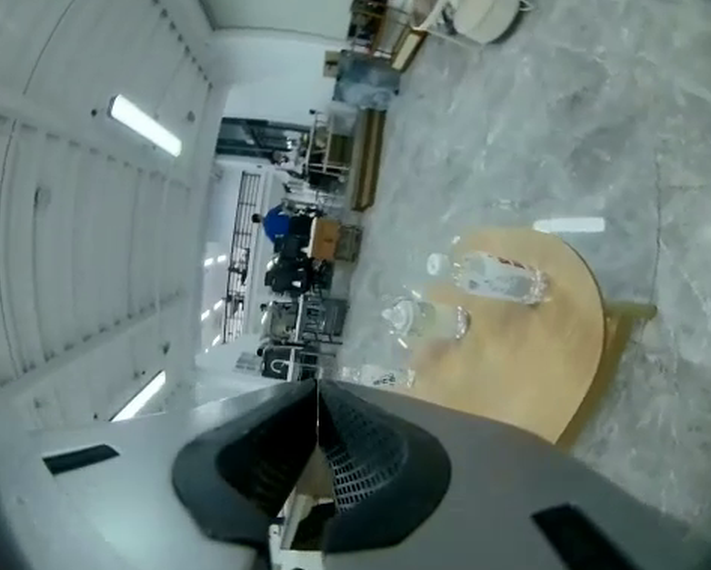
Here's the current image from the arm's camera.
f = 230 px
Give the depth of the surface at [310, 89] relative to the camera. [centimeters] 296.1 cm.
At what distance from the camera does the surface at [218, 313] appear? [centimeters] 427.8 cm.
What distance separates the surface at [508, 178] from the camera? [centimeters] 89.2 cm.
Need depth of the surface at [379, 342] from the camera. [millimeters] 2230 mm.
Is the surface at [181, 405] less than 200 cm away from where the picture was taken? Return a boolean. False
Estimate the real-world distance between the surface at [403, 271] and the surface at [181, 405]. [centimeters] 441.2 cm.
